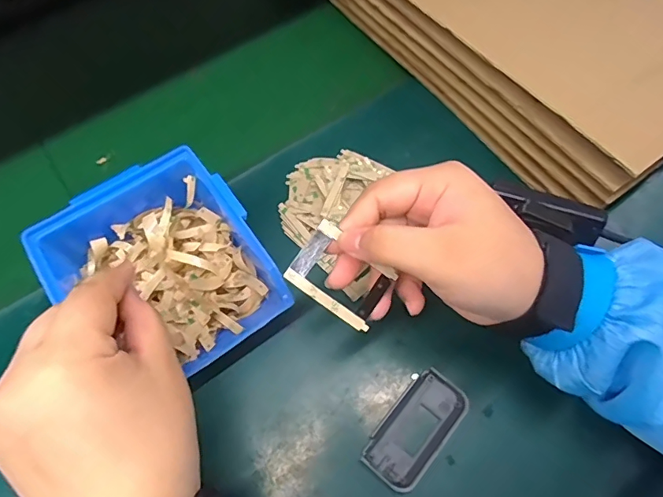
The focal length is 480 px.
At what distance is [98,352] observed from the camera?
0.650ft

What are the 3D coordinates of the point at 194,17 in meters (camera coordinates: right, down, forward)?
(-0.153, -0.258, 0.533)

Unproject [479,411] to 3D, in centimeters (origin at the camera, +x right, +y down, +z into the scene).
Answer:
(9.9, 10.9, 32.0)

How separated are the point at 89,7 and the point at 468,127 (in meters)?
0.42

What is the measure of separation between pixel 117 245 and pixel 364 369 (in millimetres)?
191

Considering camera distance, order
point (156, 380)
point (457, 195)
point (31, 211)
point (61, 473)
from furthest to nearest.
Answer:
point (31, 211) > point (457, 195) > point (156, 380) > point (61, 473)

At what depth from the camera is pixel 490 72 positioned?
0.36m

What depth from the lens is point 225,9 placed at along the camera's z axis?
0.53 m

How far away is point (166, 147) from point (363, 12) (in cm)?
22.3

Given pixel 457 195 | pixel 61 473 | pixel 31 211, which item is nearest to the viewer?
pixel 61 473

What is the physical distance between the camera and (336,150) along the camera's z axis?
1.336 feet

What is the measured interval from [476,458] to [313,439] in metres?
0.11

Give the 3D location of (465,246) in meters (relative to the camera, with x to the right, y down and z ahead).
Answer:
(0.067, -0.001, 0.239)

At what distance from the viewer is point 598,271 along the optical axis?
262mm

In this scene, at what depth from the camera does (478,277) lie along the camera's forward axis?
235 millimetres

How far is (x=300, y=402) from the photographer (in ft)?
1.05

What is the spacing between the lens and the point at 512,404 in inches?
12.63

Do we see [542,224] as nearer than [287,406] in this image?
Yes

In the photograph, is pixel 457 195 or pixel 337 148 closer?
pixel 457 195

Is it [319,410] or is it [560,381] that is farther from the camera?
[319,410]

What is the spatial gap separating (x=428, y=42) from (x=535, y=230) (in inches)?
8.34

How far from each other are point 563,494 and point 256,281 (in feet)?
0.79

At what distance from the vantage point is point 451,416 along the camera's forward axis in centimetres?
31.5
